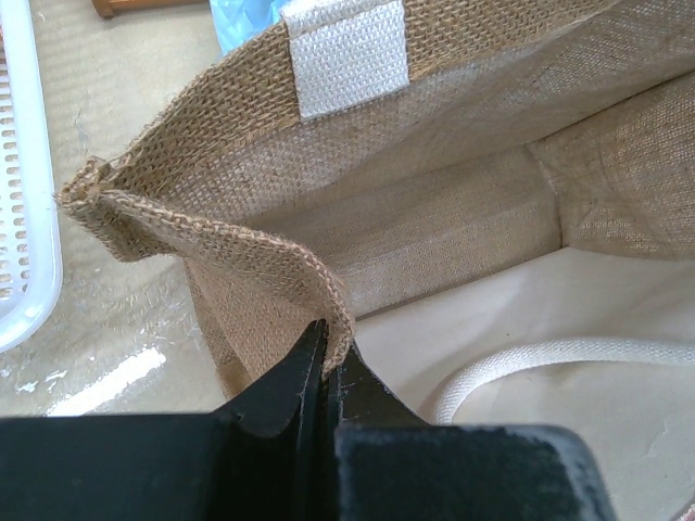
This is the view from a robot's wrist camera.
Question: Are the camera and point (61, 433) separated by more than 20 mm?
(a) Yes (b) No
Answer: (a) Yes

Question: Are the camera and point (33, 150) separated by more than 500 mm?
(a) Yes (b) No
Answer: (b) No

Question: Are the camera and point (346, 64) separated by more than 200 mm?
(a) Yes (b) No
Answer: (b) No

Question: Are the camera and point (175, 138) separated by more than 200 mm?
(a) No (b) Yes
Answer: (a) No

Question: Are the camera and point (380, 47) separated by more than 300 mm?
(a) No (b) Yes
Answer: (a) No

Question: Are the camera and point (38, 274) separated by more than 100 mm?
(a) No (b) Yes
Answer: (b) Yes

